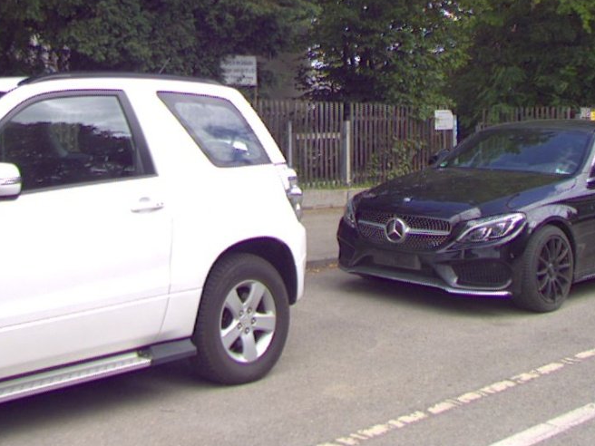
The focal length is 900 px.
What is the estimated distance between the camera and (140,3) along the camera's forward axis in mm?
10108

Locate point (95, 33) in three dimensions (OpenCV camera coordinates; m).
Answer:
(-2.24, -2.01, 9.66)

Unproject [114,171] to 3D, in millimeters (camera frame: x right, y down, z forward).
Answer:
(-954, -250, 4614)

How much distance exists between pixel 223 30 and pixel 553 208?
527 centimetres

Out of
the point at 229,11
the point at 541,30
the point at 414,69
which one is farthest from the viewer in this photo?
the point at 541,30

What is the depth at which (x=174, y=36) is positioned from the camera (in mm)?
10562

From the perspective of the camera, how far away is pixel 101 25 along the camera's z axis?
966 centimetres

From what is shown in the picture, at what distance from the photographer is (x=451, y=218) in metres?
7.04

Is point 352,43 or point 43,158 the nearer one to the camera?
point 43,158

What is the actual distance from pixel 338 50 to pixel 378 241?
26.2 ft

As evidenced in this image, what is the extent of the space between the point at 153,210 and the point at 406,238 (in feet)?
10.2

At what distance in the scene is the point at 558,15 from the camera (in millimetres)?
19391

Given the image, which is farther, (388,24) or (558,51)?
(558,51)

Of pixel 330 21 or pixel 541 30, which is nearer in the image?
pixel 330 21

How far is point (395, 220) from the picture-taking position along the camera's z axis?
726 cm

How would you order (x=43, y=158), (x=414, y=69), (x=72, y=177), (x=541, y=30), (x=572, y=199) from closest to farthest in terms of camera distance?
(x=72, y=177), (x=43, y=158), (x=572, y=199), (x=414, y=69), (x=541, y=30)

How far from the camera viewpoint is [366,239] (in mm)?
7498

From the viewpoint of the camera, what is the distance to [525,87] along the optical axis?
20.2 m

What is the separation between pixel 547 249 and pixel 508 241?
1.72ft

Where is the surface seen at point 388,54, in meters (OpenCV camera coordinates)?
(1.31, -2.38, 13.25)

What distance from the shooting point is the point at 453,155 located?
8.81 meters

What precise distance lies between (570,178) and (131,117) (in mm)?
4224

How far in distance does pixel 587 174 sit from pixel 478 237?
1.34m
